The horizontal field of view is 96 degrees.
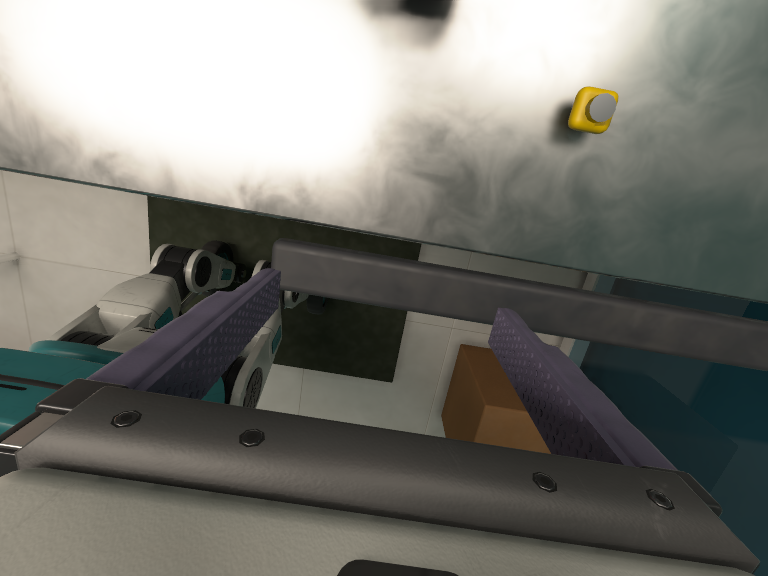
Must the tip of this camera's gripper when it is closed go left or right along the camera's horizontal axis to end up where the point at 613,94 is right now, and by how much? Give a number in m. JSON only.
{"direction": "right", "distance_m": 0.211}

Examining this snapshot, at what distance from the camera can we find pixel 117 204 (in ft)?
4.354

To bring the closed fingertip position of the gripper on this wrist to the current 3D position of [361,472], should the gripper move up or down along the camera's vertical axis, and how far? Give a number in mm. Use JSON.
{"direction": "down", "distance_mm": 22}

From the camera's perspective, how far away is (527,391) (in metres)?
0.154

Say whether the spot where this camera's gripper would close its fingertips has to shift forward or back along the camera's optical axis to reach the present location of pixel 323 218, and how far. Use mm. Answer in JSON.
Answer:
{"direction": "forward", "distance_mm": 187}

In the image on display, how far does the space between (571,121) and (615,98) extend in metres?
0.040

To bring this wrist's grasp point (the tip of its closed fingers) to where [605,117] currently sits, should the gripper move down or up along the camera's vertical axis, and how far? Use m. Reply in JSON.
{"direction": "up", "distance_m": 0.169}

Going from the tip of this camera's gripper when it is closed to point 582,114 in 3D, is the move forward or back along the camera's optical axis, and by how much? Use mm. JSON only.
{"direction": "forward", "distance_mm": 119}

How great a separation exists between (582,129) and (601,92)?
33mm

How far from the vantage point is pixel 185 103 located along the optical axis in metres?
0.360

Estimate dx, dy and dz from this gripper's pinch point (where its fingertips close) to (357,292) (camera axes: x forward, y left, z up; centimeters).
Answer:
(19.3, 3.3, 0.6)

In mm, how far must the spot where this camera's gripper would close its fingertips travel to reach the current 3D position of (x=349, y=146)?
233

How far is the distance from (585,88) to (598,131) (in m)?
0.041

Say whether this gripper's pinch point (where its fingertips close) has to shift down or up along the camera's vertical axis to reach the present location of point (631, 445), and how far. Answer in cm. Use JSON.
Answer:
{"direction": "down", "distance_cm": 3.5}

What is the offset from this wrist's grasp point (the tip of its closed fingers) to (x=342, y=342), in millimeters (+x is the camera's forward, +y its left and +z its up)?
(1268, 179, -220)

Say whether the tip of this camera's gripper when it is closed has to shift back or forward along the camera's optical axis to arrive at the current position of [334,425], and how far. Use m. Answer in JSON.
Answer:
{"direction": "back", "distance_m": 0.134}

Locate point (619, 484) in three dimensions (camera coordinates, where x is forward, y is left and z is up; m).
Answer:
(0.072, -0.049, -0.041)

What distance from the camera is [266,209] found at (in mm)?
393

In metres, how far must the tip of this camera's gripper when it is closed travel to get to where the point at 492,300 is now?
0.229

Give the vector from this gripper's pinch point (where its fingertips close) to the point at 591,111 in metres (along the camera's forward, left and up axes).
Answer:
(0.110, -0.188, 0.174)
